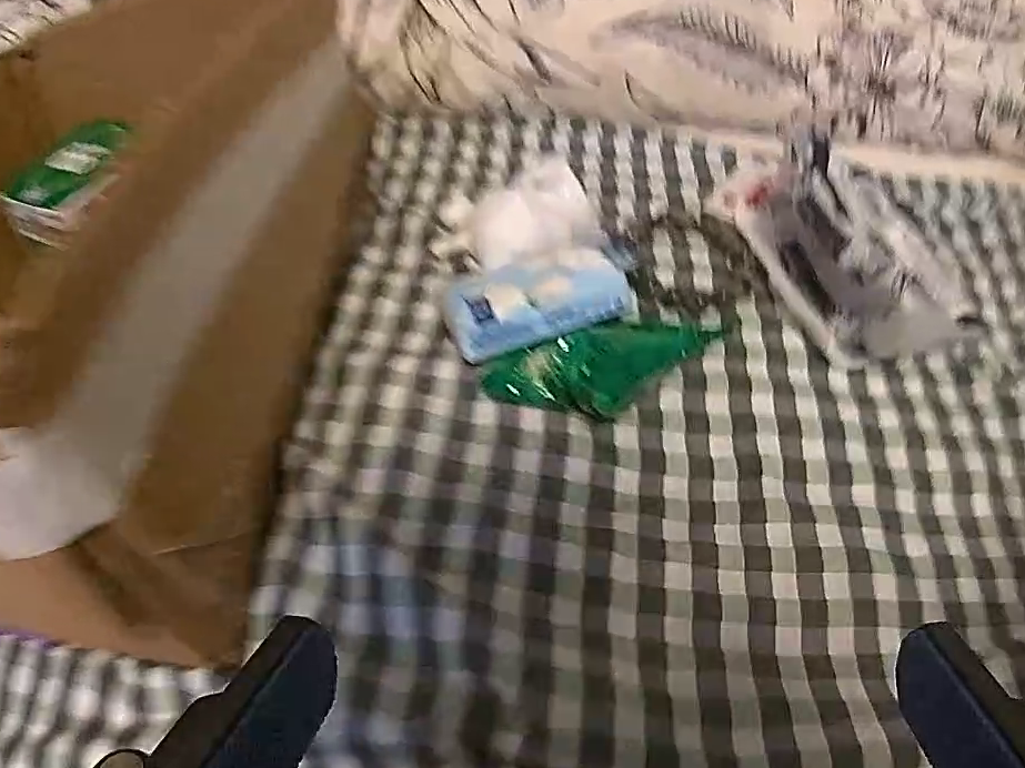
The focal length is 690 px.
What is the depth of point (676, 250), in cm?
33.5
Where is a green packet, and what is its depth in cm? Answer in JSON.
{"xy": [606, 365], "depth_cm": 25.0}
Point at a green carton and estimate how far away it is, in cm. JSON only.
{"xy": [68, 177], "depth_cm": 23.4}
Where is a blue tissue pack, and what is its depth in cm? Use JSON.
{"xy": [534, 304], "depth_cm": 26.0}
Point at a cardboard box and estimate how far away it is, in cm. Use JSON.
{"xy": [218, 138], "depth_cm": 16.1}
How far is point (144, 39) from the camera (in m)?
0.24
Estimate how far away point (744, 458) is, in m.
0.26
